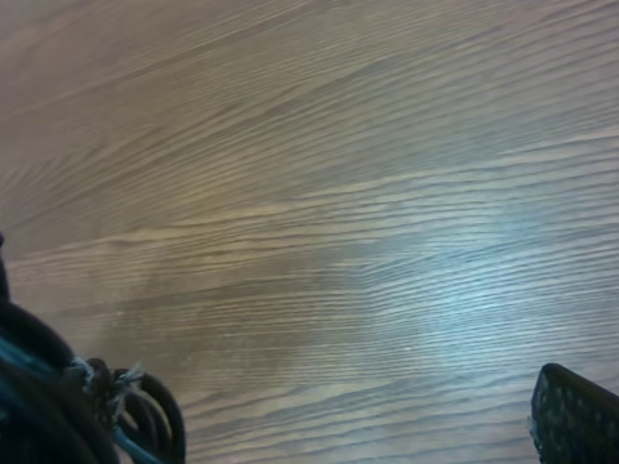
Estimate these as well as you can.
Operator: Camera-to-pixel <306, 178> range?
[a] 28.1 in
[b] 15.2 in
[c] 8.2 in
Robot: b
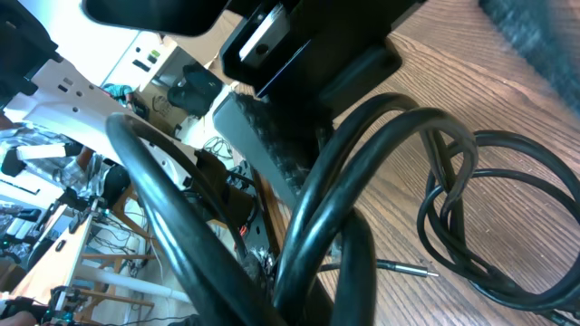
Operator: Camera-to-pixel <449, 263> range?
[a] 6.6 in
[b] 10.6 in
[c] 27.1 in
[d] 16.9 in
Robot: b
